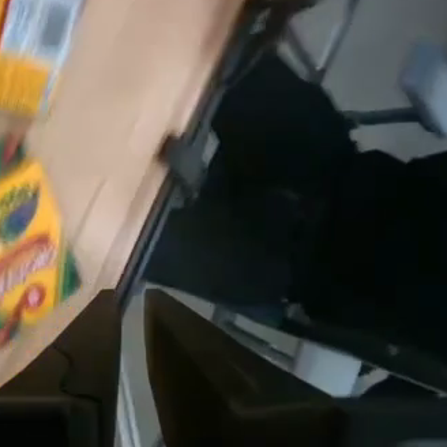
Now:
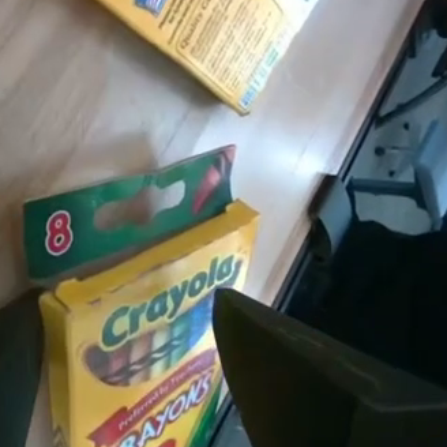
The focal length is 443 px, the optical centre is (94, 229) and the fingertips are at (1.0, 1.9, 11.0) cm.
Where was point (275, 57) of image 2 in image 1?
[50, 89]
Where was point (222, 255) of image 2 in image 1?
[19, 182]
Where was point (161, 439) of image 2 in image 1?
[28, 282]
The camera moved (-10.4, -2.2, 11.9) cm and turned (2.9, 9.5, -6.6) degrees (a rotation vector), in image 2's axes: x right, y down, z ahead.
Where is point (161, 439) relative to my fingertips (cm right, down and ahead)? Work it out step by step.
Same point in image 1: (28, 282)
Lens distortion: small
Without the rotation = (28, 282) rotated by (-2.9, -9.5, 6.6) degrees = (-58, 295)
Shift in x = -58 − 161 = -219 px
Pixels from centre = -58 − 94 = -152 px
Depth = (focal length × move right − pixels from centre × move ahead) / shift = (443 × (-10.4) − (-152) × 11.9) / (-219) = (-4607.2 − (-1808.8)) / (-219) = -2798.4 / (-219) = 12.8 cm
Right of the camera = (x − centre x) × depth / focal length = (161 − 94) × 12.8 / 443 = 1.9 cm
Down from the camera = (y − centre y) × depth / focal length = (439 − 229) × 12.8 / 443 = 6.1 cm
Offset = (right, down, depth) − fingertips = (1.9, 6.1, 12.8) − (1.0, 1.9, 11.0) = (0.9, 4.2, 1.8) cm
Would closing now pinch that exact spot? no
